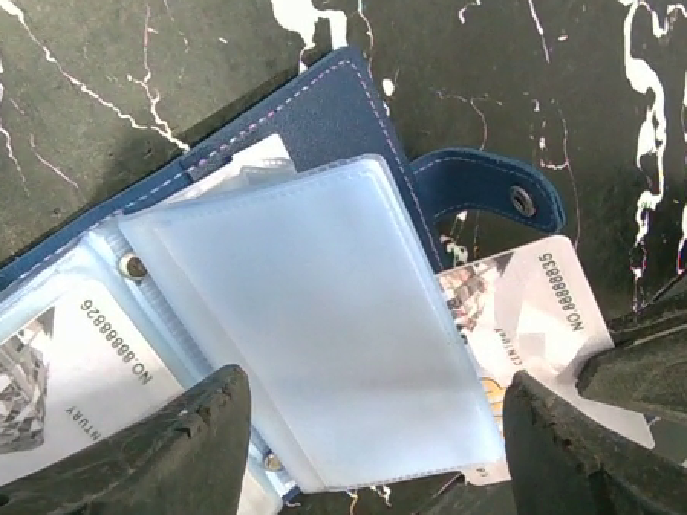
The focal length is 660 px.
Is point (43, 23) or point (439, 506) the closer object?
point (43, 23)

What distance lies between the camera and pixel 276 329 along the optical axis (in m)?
0.150

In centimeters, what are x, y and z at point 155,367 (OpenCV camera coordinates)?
(-4.3, 2.5, 15.2)

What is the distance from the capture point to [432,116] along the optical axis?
0.664 feet

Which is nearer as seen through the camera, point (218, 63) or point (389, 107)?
point (218, 63)

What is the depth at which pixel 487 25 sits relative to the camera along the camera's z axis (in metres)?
0.208

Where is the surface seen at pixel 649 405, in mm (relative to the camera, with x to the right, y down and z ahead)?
(72, 35, 148)

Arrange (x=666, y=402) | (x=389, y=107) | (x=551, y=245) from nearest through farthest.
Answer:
(x=551, y=245)
(x=666, y=402)
(x=389, y=107)

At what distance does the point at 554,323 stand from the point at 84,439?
10.6 cm

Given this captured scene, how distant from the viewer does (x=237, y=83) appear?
0.164 metres

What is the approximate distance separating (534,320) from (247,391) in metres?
0.064

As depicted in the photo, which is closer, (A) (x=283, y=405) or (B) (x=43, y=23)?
(B) (x=43, y=23)

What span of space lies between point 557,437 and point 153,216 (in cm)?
9.1

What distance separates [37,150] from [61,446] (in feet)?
0.207

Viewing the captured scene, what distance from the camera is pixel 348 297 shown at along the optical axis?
14.2cm

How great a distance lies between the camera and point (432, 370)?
153mm

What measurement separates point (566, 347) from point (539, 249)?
1.22 inches

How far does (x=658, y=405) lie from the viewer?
148 millimetres

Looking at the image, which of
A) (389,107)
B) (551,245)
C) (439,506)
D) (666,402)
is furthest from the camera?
(439,506)

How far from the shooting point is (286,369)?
155mm

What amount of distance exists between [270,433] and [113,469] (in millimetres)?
82

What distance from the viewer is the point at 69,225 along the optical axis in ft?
0.481

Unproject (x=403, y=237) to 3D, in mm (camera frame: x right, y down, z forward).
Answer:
(12, -4, 133)
